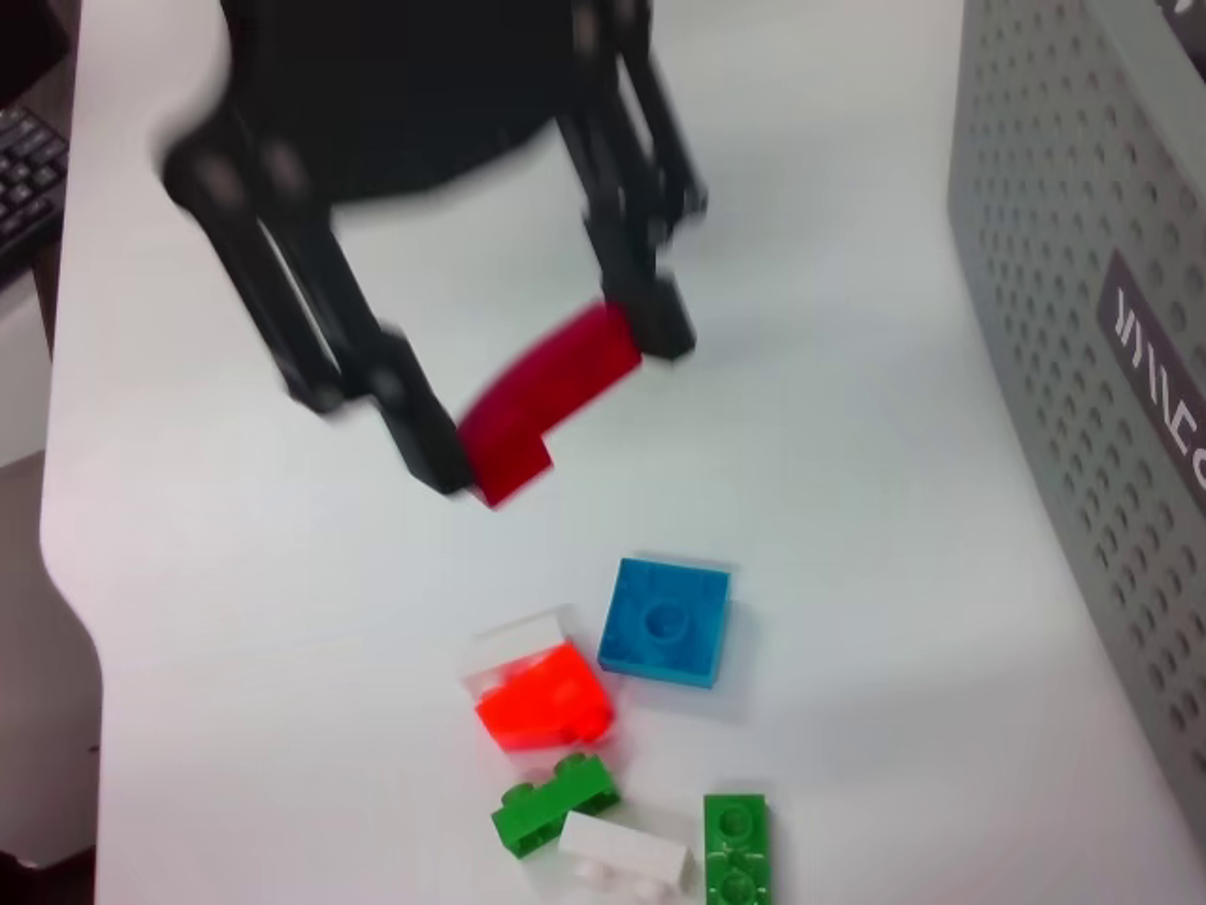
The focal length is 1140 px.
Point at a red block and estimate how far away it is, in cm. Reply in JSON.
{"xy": [554, 706], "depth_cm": 30.2}
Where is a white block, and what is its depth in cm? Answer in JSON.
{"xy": [509, 649], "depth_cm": 31.2}
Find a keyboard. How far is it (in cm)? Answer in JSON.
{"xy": [31, 146], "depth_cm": 75.7}
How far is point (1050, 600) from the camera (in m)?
0.31
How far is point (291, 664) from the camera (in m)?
0.34
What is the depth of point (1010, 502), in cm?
32.2
